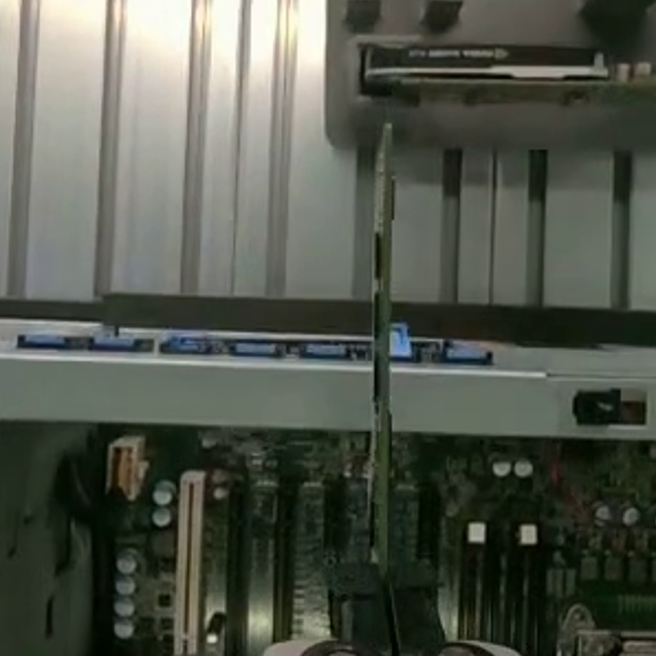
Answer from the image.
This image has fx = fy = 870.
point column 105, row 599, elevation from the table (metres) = 0.021
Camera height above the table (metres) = 0.398
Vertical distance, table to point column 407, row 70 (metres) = 0.077
